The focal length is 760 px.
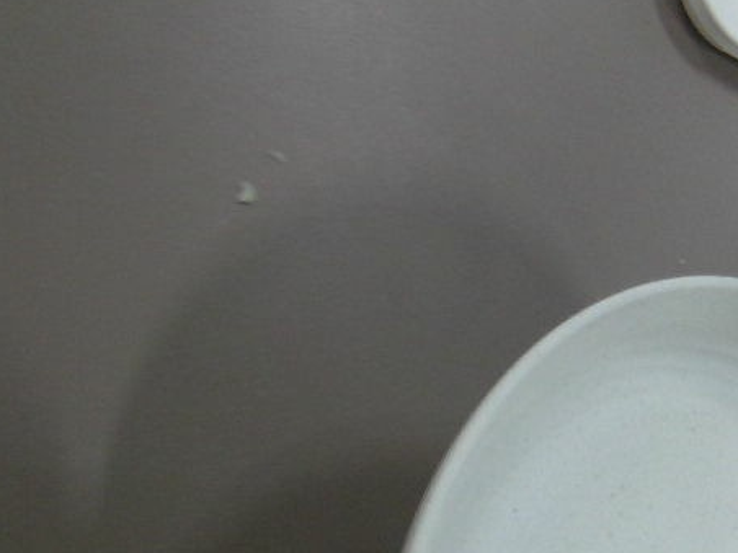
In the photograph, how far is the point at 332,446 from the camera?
0.21 m

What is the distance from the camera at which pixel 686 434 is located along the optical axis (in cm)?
20.0

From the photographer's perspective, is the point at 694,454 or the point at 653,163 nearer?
the point at 694,454

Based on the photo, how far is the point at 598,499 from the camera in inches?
7.34

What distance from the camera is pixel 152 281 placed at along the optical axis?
0.625ft

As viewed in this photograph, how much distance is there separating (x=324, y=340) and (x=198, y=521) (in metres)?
0.06

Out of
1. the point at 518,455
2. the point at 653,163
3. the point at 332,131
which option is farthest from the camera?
the point at 653,163

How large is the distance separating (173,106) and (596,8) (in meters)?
0.18

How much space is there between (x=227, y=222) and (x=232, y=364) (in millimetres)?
39

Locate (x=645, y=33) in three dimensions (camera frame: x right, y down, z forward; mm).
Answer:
(110, -96, 315)

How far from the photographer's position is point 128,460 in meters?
0.18

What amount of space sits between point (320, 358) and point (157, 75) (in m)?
0.09

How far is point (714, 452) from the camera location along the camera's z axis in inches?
8.01

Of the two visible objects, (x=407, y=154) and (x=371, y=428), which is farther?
(x=407, y=154)

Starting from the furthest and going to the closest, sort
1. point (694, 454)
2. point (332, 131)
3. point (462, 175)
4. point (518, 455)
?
point (462, 175) > point (332, 131) > point (694, 454) > point (518, 455)

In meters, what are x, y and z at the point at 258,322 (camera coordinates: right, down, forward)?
(-0.030, 0.012, 0.204)

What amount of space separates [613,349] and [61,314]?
13.5 centimetres

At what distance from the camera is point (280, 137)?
0.716ft

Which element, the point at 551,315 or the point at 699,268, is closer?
the point at 551,315

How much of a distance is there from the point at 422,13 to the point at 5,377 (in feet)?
0.56

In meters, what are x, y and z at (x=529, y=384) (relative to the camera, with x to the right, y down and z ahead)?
(0.038, 0.026, 0.182)

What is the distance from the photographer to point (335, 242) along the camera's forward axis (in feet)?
0.73

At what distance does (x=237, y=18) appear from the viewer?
21.9 centimetres
